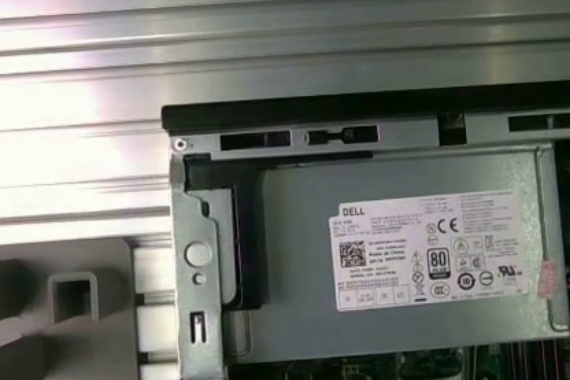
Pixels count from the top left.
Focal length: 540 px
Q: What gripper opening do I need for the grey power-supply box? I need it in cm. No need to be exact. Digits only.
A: 8
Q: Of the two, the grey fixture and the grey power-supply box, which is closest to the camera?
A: grey power-supply box
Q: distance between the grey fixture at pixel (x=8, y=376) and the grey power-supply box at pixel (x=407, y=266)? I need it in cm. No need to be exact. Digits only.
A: 25
